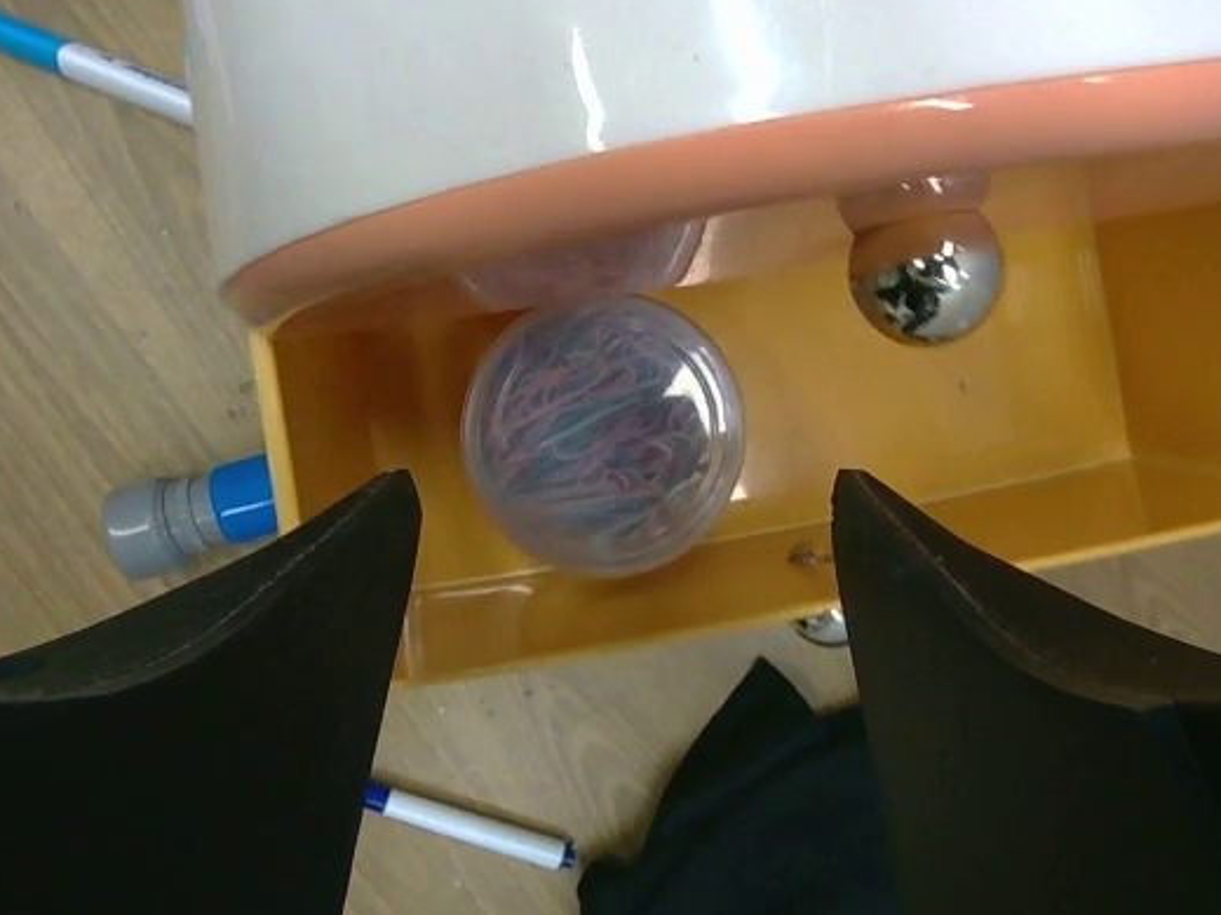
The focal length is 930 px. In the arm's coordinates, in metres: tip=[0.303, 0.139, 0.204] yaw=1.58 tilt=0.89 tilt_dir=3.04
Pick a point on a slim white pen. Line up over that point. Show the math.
Slim white pen: pixel (29, 43)
Going straight down, the gripper lands at: (604, 471)
Error right in the picture ≈ -0.183 m
Error up in the picture ≈ 0.136 m
Picture right, in the arm's axes = (cos(yaw), sin(yaw)) = (cos(1.58), sin(1.58)) = (-0.009, 1.000)
Picture up, in the arm's axes = (-sin(yaw), cos(yaw)) = (-1.000, -0.009)
Move = error right × picture right + error up × picture up = -0.183 × (-0.009, 1.000) + 0.136 × (-1.000, -0.009) = (-0.134, -0.184) m
Goal = tip + move = (0.303, 0.139) + (-0.134, -0.184) = (0.169, -0.045) m
Distance to move = √((-0.134)² + (-0.184)²) = 0.228 m
Lined up already (within 0.02 m)? 0.228 ≥ 0.02, so no
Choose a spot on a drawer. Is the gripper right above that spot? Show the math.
Drawer: pixel (1151, 390)
Going straight down, the gripper lands at: (604, 471)
Error right in the picture ≈ 0.150 m
Error up in the picture ≈ 0.014 m
Picture right, in the arm's axes = (cos(yaw), sin(yaw)) = (cos(1.58), sin(1.58)) = (-0.009, 1.000)
Picture up, in the arm's axes = (-sin(yaw), cos(yaw)) = (-1.000, -0.009)
Move = error right × picture right + error up × picture up = 0.150 × (-0.009, 1.000) + 0.014 × (-1.000, -0.009) = (-0.015, 0.150) m
Goal = tip + move = (0.303, 0.139) + (-0.015, 0.150) = (0.288, 0.289) m
Distance to move = √((-0.015)² + 0.150²) = 0.151 m
Lined up (within 0.02 m)? 0.151 ≥ 0.02, so no
